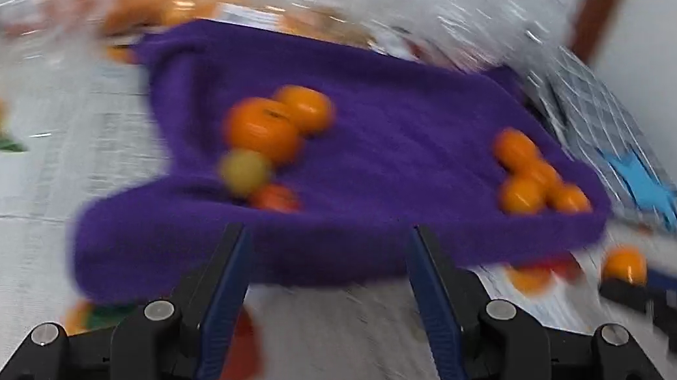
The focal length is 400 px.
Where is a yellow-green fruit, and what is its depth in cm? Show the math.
Pixel: (244, 172)
Opposite edges: (231, 151), (258, 188)
Size in pixels = √((258 - 231)² + (188 - 151)²) = 46 px
Real size ≈ 2.4 cm
Depth = focal length · real size / size in pixels = 400 · 2.4 / 46 = 20.9 cm
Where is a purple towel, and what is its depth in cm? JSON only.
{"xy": [403, 157], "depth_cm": 29.8}
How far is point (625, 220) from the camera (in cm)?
33.6
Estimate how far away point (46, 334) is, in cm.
6.0
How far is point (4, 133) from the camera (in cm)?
18.2
